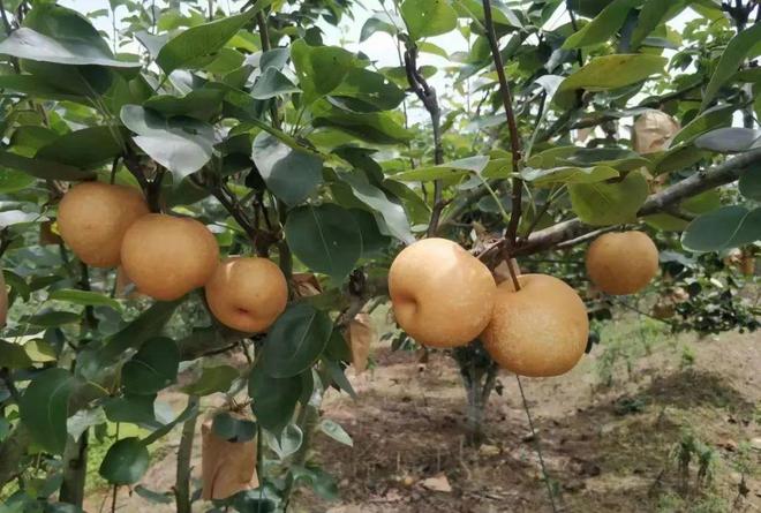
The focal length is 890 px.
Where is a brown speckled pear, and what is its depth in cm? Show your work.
Position in the image: (441, 293)
Edges: (405, 248), (476, 337)
Apparent size = √((476 - 405)² + (337 - 248)²) = 114 px
Physical size ≈ 9.9 cm
Distance = focal length × physical size / apparent size = 890 × 9.9 / 114 = 77.3 cm
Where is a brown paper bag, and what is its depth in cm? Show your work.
Position in the image: (226, 465)
Edges: (211, 417), (234, 493)
Apparent size = √((234 - 211)² + (493 - 417)²) = 79 px
Physical size ≈ 11.8 cm
Distance = focal length × physical size / apparent size = 890 × 11.8 / 79 = 132.9 cm
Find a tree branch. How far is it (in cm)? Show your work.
Position in the image: (435, 120)
Edges: (412, 44), (435, 233)
Apparent size = √((435 - 412)² + (233 - 44)²) = 190 px
Physical size ≈ 22.9 cm
Distance = focal length × physical size / apparent size = 890 × 22.9 / 190 = 107.3 cm
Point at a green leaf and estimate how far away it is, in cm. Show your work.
Position in the image: (203, 40)
Edges: (159, 65), (271, 2)
Apparent size = √((271 - 159)² + (65 - 2)²) = 129 px
Physical size ≈ 11.5 cm
Distance = focal length × physical size / apparent size = 890 × 11.5 / 129 = 79.3 cm
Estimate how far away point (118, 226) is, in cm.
82.7
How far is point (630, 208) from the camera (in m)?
0.84
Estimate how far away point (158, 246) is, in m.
0.79
